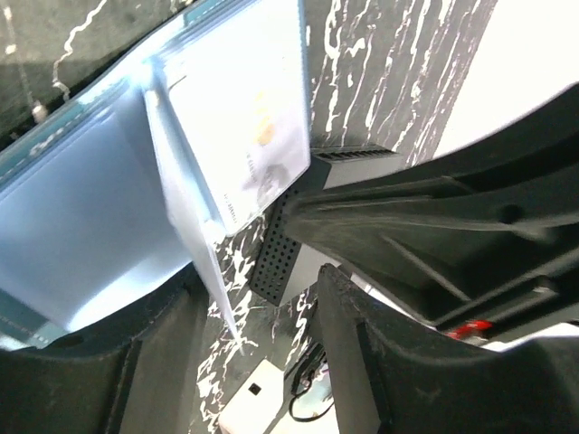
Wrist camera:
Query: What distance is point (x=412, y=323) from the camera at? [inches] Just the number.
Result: 3.5
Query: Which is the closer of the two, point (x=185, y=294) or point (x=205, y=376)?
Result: point (x=185, y=294)
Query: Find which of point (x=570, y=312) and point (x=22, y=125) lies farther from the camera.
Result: point (x=570, y=312)
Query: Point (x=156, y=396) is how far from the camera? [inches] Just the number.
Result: 3.1
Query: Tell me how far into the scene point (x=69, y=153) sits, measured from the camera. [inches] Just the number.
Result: 3.9
